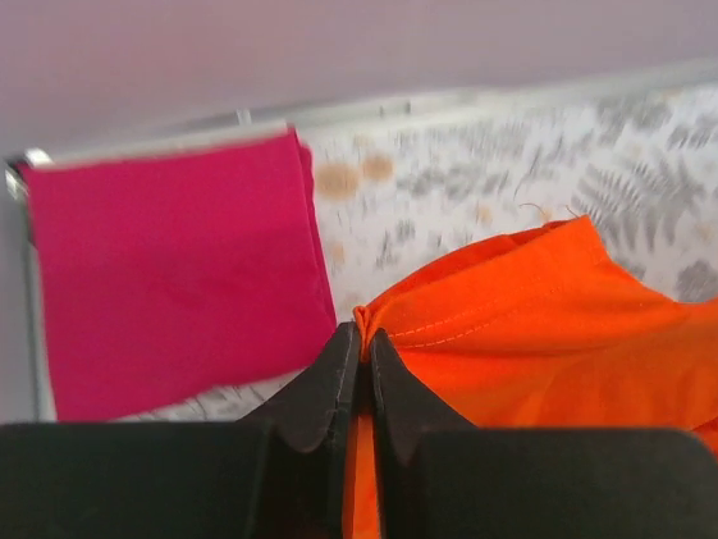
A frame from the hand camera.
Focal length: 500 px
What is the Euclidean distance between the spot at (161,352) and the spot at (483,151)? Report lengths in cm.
33
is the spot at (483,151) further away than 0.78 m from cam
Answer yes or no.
No.
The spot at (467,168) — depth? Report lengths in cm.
47
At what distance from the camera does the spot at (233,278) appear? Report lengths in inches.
16
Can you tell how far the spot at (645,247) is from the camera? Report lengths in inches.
18
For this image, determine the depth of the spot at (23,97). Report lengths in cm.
38
